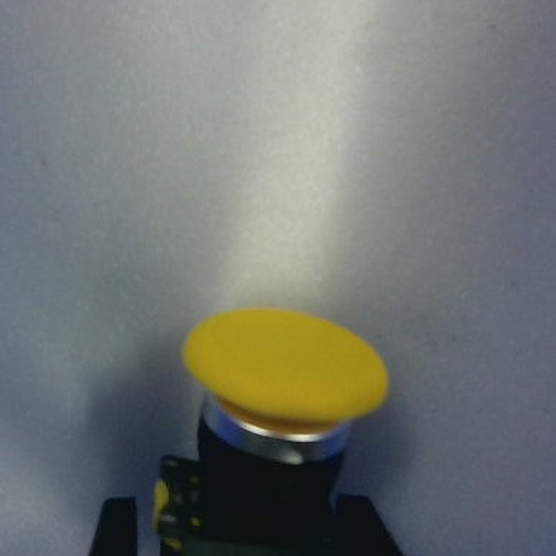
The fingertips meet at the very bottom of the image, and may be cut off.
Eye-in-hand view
three-part end effector move to the yellow button at <290, 367>: Right 0.8cm, up 4.7cm and back 2.9cm
